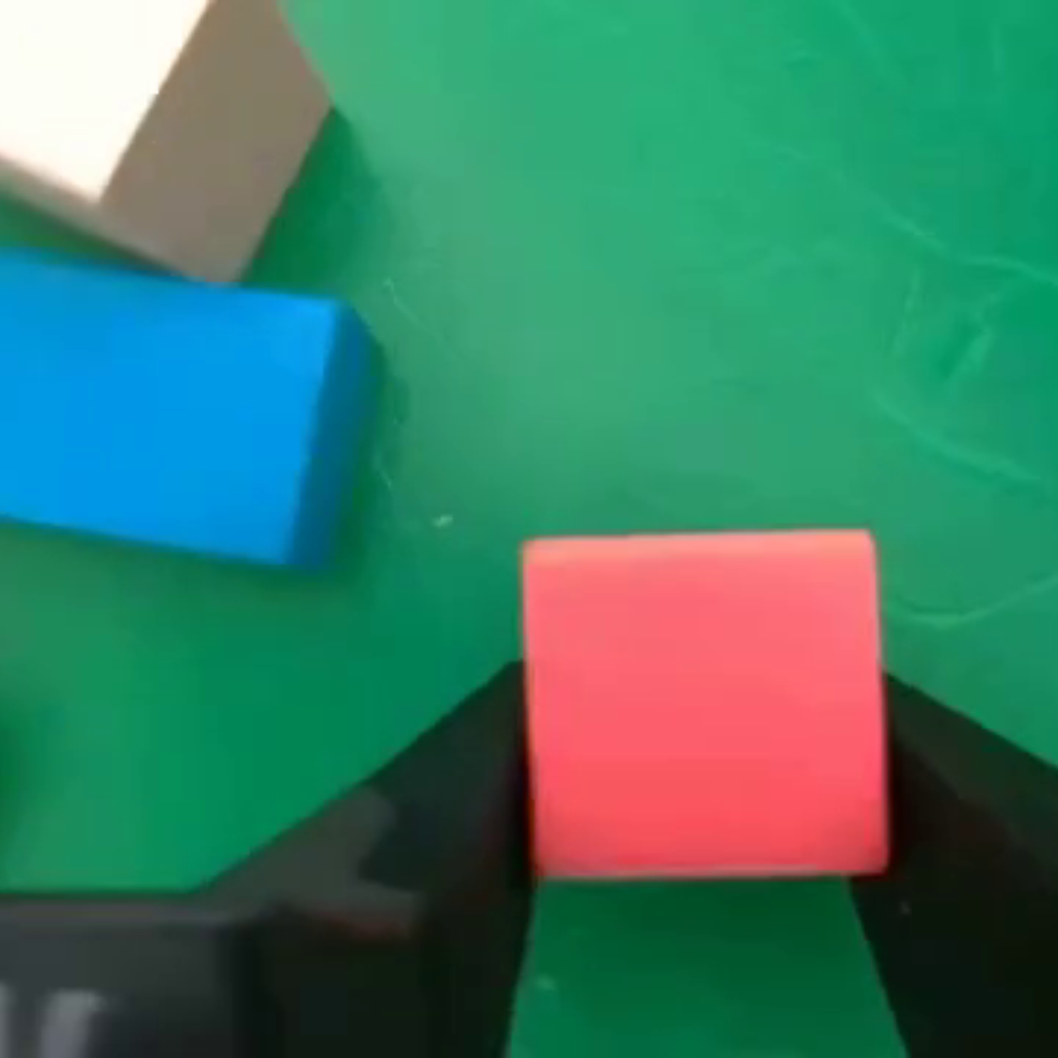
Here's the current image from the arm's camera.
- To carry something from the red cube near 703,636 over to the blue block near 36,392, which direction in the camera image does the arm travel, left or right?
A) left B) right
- A
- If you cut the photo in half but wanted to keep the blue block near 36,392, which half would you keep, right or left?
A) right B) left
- B
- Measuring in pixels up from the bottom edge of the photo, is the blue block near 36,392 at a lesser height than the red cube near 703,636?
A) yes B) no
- B
